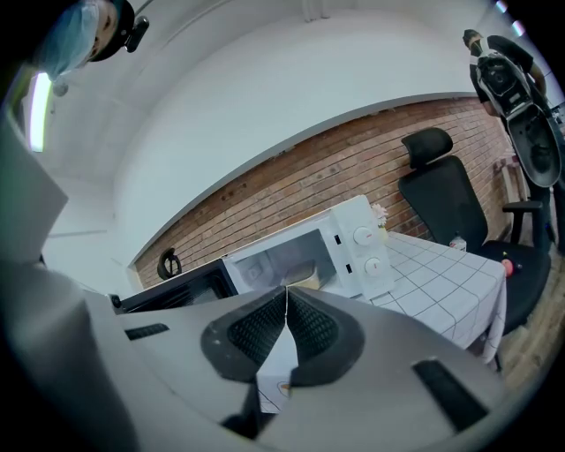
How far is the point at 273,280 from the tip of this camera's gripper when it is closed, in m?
0.52

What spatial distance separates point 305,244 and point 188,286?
479mm

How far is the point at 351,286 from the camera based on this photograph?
0.995ft

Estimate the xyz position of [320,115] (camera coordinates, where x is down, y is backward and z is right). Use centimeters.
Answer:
(-57.2, -57.7, 18.9)

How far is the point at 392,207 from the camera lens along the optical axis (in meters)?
0.64

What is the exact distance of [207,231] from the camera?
0.97 metres

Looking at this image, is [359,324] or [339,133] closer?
[359,324]

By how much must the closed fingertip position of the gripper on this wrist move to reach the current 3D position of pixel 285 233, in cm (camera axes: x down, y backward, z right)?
(-2.8, -22.9, 0.8)

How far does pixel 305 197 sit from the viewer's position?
2.509 feet

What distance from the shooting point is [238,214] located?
886 mm

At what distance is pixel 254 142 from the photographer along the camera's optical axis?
2.198ft

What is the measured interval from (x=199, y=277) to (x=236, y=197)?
68.6 cm

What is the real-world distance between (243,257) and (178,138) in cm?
118.9

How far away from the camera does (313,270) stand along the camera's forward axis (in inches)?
14.76

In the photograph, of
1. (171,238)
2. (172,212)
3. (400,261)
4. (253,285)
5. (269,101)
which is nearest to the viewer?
(400,261)

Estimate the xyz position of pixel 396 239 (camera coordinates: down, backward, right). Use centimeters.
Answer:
(7.3, -49.9, 50.7)

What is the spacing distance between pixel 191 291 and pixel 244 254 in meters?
0.17

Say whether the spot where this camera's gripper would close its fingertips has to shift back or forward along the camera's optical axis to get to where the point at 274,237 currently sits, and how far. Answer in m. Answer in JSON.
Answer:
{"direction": "forward", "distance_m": 0.237}

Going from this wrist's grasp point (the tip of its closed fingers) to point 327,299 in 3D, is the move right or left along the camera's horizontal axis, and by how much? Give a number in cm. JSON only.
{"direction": "right", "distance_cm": 3.6}

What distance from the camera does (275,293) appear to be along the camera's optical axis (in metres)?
0.09

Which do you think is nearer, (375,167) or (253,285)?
(253,285)

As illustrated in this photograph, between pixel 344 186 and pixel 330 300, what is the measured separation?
74.4 cm

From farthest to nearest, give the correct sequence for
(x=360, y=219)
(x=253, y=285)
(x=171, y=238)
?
(x=171, y=238), (x=253, y=285), (x=360, y=219)

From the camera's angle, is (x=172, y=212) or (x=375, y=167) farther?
(x=172, y=212)

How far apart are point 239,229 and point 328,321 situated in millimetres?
896

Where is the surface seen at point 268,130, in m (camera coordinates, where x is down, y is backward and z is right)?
(-0.515, -0.645, -0.089)

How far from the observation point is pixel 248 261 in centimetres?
49.7
